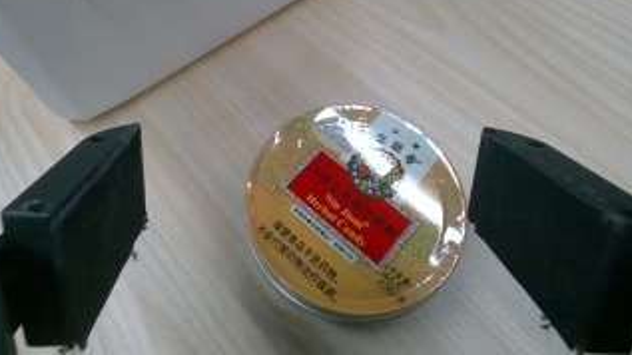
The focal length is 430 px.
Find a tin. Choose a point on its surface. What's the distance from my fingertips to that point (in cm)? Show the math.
Where the fingertips would meet: at (298, 148), depth ≈ 11.2 cm
Tin: at (353, 198), depth ≈ 13.6 cm
Ahead = object depth − fingertip depth = 13.6 − 11.2 = 2.4 cm
Right of the fingertips ≈ 1.9 cm
Down from the fingertips ≈ 1.7 cm
Straight-line distance = √(ahead² + right² + down²) = √(2.4² + 1.9² + 1.7²) = 3.5 cm
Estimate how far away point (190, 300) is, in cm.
14.5
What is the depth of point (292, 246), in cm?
12.9
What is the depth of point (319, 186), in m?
0.139
